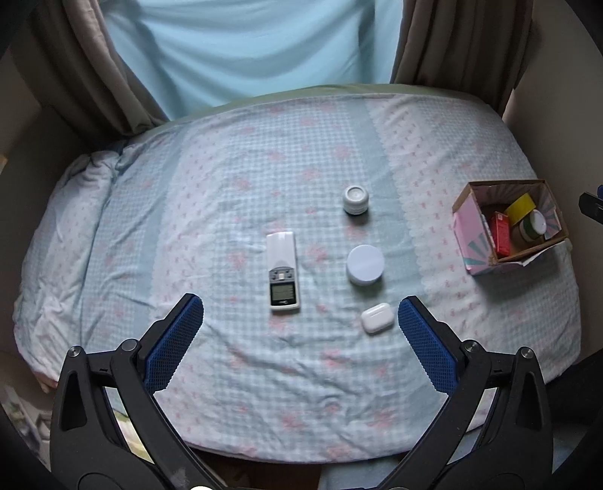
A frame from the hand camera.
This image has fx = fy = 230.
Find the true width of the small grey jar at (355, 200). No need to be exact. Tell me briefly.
Best guess: 53 millimetres.
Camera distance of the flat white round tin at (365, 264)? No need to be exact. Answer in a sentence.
Its depth is about 398 millimetres.
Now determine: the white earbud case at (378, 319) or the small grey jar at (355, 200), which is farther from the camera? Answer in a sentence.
The small grey jar is further away.
